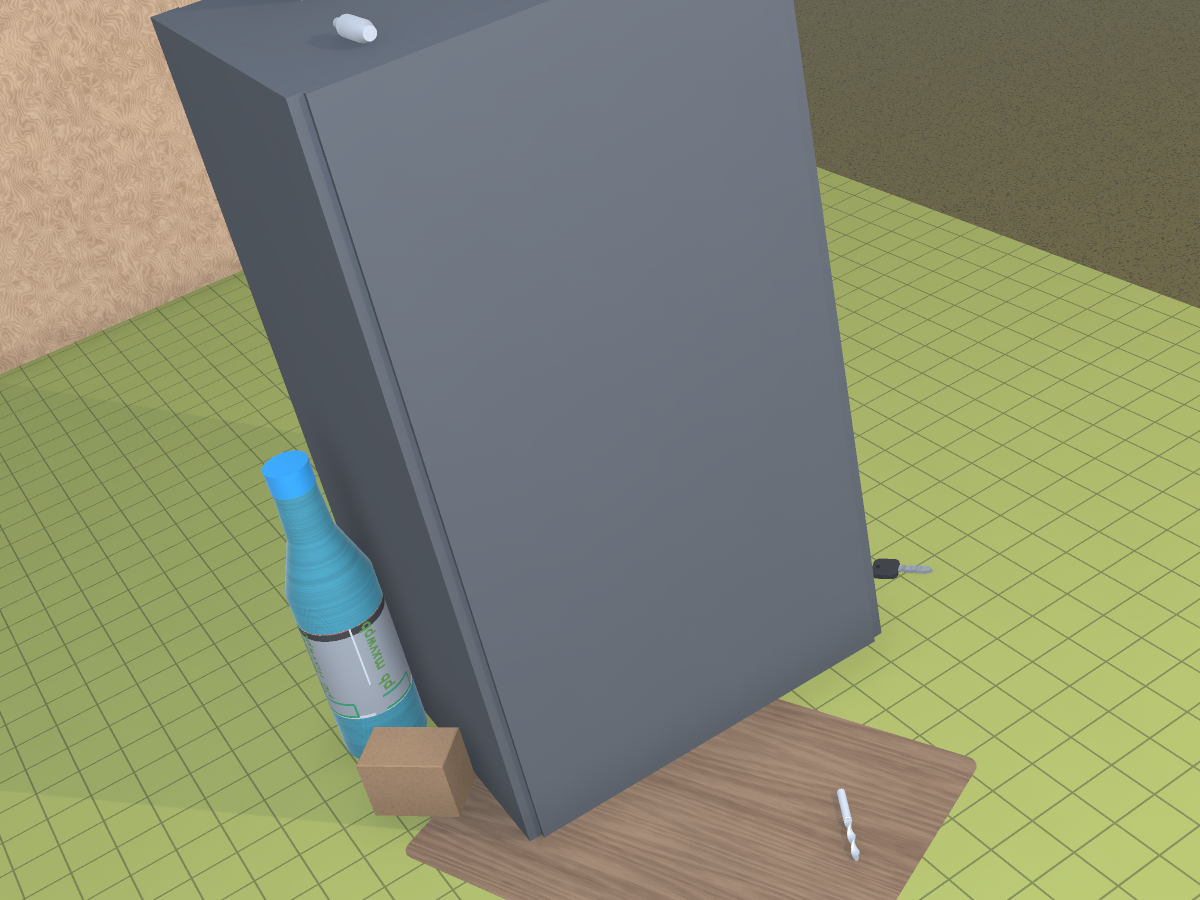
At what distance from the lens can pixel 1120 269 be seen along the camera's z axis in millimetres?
2628

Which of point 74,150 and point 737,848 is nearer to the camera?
point 737,848

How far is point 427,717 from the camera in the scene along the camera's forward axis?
1107 millimetres

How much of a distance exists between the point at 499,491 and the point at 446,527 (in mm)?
36

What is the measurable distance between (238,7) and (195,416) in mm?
743

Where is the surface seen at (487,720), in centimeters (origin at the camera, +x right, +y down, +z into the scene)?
(-6.8, 16.3, 93.8)

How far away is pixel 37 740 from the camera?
3.858 feet

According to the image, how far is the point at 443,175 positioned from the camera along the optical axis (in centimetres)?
77.3

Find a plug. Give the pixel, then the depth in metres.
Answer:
[355, 28], 0.761 metres

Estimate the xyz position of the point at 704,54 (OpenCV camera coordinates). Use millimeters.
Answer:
(55, -209, 823)

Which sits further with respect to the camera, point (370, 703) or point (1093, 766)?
point (370, 703)

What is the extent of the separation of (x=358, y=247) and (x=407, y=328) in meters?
0.05

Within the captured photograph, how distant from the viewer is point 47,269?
172.1 cm

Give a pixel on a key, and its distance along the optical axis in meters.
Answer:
[894, 568], 1.132 meters

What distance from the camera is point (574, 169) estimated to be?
81.0cm

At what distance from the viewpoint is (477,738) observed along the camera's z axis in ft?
3.25

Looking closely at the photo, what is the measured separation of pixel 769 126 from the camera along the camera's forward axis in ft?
2.83

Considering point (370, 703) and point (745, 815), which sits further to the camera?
point (370, 703)

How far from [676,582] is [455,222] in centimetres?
28.8
